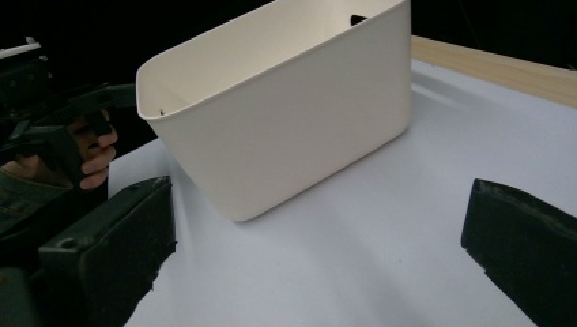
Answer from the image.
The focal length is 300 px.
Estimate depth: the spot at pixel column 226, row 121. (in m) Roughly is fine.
About 0.23 m.
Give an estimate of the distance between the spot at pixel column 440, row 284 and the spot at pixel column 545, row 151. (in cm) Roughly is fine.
About 16 cm.
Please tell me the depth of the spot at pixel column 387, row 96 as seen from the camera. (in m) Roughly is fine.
About 0.29 m.
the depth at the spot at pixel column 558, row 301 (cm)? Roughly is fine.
About 6 cm.
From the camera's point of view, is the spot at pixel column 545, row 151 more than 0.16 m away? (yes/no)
Yes.
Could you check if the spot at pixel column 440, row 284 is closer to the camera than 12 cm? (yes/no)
No.
